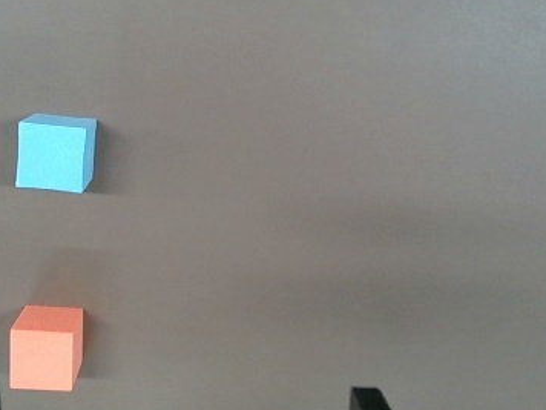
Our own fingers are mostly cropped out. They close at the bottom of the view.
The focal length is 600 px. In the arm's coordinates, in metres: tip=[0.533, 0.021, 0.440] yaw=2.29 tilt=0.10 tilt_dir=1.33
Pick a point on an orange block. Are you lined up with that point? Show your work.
Orange block: pixel (48, 333)
Going straight down, the gripper lands at: (179, 157)
Error right in the picture ≈ -0.130 m
Error up in the picture ≈ -0.161 m
Picture right, in the arm's axes = (cos(yaw), sin(yaw)) = (cos(2.29), sin(2.29)) = (-0.659, 0.752)
Picture up, in the arm's axes = (-sin(yaw), cos(yaw)) = (-0.752, -0.659)
Move = error right * picture right + error up * picture up = -0.130 * (-0.659, 0.752) + (-0.161) * (-0.752, -0.659) = (0.207, 0.008) m
New position = tip + move = (0.533, 0.021) + (0.207, 0.008) = (0.740, 0.029) m
Distance to move = sqrt(0.207^2 + 0.008^2) = 0.207 m
Lined up (within 0.02 m)? 0.207 >= 0.02, so no
